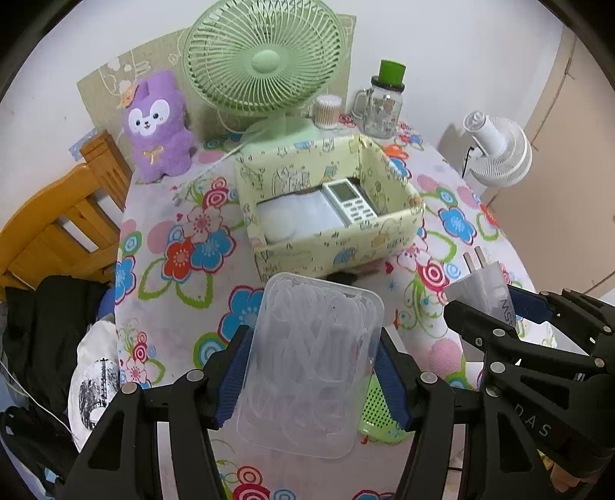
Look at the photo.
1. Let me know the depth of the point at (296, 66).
21.5 centimeters
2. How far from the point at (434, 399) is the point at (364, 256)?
22.7 centimeters
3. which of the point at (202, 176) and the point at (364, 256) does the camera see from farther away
The point at (202, 176)
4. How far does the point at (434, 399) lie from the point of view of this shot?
6.0 centimeters
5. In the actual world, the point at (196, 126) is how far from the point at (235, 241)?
32.6 centimeters
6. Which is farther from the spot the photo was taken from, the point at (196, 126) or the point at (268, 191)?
The point at (196, 126)
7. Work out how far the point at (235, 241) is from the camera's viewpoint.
32.5 centimeters
